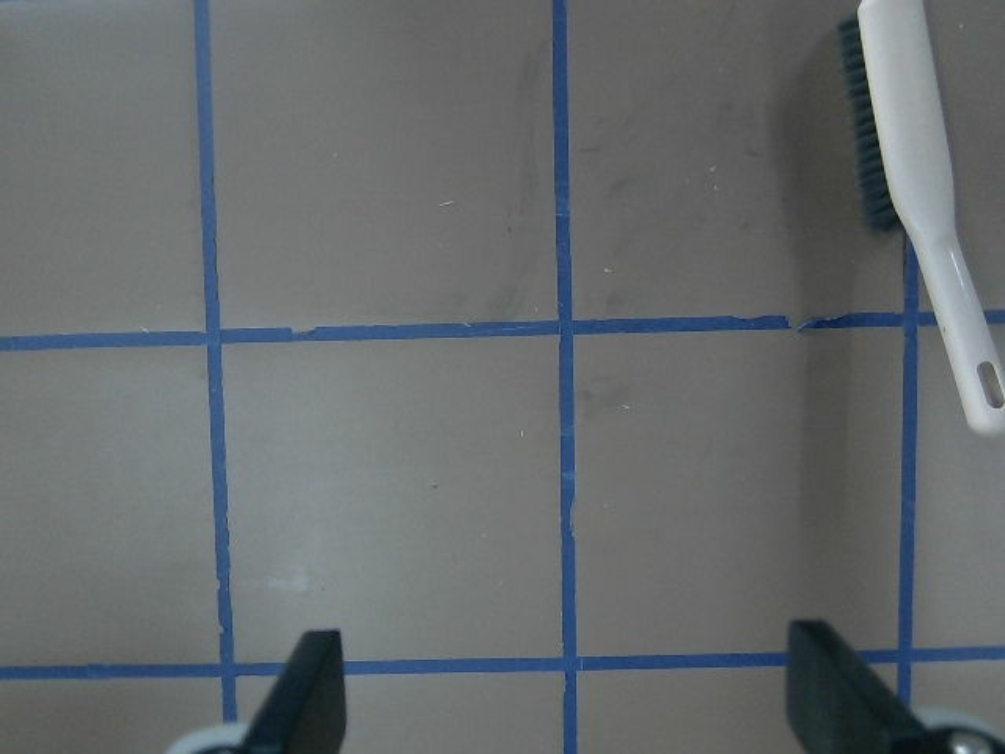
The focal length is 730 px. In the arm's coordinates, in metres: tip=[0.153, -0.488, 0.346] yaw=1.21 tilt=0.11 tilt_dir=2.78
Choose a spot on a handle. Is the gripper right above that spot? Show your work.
Handle: at (975, 362)
Going straight down, the gripper lands at: (528, 463)
Gap right in the picture ≈ 0.257 m
Gap up in the picture ≈ 0.064 m
Picture right, in the arm's axes = (cos(yaw), sin(yaw)) = (cos(1.21), sin(1.21)) = (0.353, 0.936)
Picture up, in the arm's axes = (-sin(yaw), cos(yaw)) = (-0.936, 0.353)
Move = gap right × picture right + gap up × picture up = 0.257 × (0.353, 0.936) + 0.064 × (-0.936, 0.353) = (0.031, 0.263) m
New position = tip + move = (0.153, -0.488) + (0.031, 0.263) = (0.184, -0.225) m
Distance to move = √(0.031² + 0.263²) = 0.265 m
Lined up (within 0.02 m)? 0.265 ≥ 0.02, so no
